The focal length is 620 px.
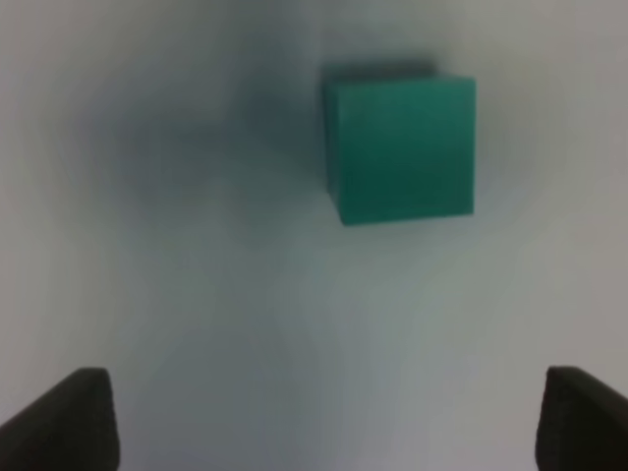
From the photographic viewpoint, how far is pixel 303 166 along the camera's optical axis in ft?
0.590

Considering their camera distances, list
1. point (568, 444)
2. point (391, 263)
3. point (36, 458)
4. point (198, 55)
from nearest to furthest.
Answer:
point (36, 458), point (568, 444), point (198, 55), point (391, 263)

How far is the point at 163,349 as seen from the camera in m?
0.193

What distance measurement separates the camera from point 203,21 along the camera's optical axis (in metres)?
0.166

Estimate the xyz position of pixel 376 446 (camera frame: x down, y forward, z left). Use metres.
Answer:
(0.071, 0.210, -0.021)

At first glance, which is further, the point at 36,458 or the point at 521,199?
the point at 521,199

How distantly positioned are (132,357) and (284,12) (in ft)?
0.367

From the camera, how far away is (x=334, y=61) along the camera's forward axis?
0.562ft

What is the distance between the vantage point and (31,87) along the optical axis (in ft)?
0.550

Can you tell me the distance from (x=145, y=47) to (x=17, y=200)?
0.056 metres

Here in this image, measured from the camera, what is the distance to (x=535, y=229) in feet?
0.620

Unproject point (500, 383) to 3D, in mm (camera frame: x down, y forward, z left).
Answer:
(49, 204, -61)

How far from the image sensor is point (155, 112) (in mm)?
172

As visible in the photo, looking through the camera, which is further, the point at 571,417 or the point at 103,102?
the point at 103,102

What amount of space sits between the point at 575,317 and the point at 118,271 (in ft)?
0.470

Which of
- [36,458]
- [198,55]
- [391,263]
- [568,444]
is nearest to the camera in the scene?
[36,458]

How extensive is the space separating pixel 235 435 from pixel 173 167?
0.092 metres

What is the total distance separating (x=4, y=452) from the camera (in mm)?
88

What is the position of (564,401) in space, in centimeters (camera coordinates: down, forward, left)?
(3.0, 11.2, -4.5)

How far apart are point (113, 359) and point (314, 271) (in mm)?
68

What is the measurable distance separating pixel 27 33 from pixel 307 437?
0.148 m

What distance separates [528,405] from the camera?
0.684 ft
